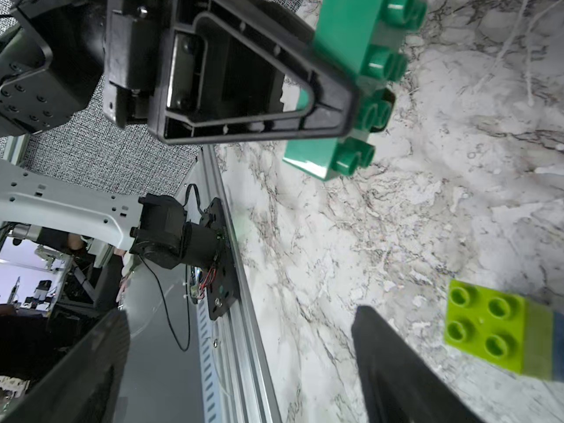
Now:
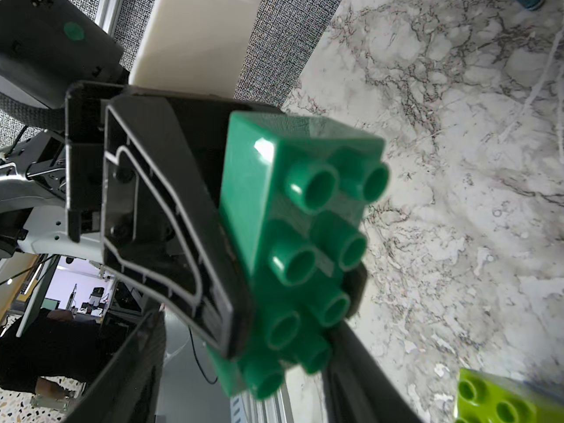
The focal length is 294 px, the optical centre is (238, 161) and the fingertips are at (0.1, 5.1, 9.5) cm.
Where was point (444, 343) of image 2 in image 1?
[422, 277]
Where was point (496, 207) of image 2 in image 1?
[470, 150]
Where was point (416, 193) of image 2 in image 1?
[395, 146]
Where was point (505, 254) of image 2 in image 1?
[479, 190]
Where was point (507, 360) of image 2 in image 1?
[481, 281]
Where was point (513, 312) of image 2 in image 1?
[486, 240]
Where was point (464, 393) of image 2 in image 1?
[456, 299]
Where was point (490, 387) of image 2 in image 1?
[480, 290]
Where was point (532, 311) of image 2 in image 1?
[503, 236]
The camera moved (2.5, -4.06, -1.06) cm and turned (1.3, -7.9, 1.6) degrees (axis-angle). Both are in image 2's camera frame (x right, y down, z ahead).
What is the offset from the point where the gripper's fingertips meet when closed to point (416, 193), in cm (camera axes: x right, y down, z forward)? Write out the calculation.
In image 1: (395, 146)
Lens distortion: small, but non-square pixels can throw off triangulation
Depth ≈ 28.2 cm
Right of the camera ≈ 17.2 cm
Down from the camera ≈ 2.9 cm
Offset = (right, down, depth) − fingertips = (17.2, 2.9, 28.2) − (0.1, 5.1, 9.5) = (17.1, -2.2, 18.7) cm
Would closing now pinch that exact spot? no
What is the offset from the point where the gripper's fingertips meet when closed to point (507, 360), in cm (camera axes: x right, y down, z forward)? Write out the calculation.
In image 1: (481, 281)
Lens distortion: small, but non-square pixels can throw off triangulation
Depth ≈ 18.4 cm
Right of the camera ≈ 16.9 cm
Down from the camera ≈ 11.6 cm
Offset = (right, down, depth) − fingertips = (16.9, 11.6, 18.4) − (0.1, 5.1, 9.5) = (16.8, 6.5, 8.9) cm
Would closing now pinch that exact spot? no
